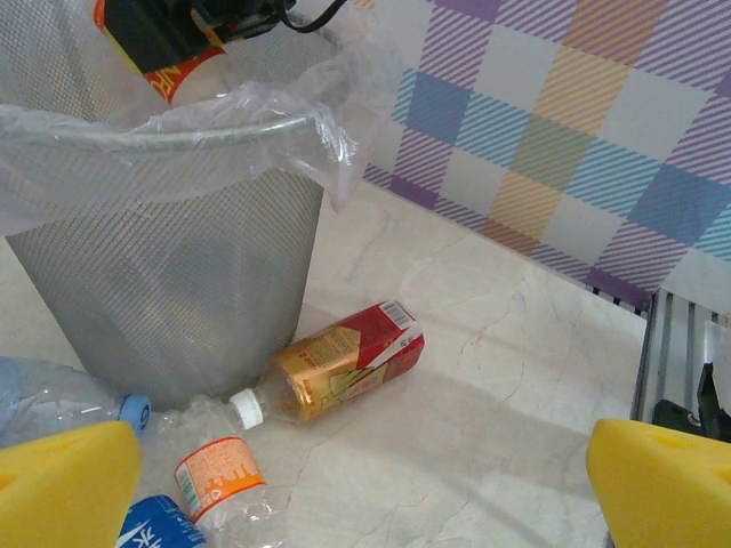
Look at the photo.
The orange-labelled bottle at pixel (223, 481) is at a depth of 12 inches.
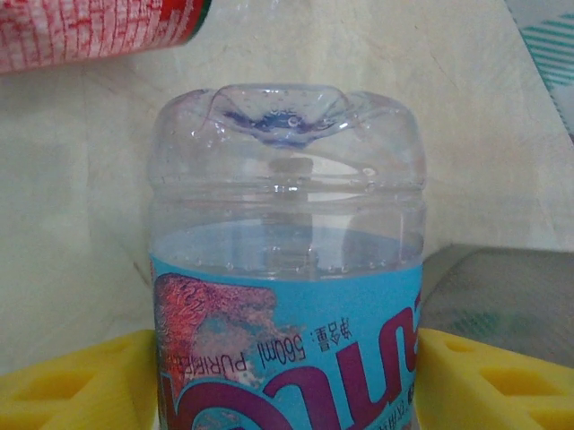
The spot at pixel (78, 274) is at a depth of 4 inches.
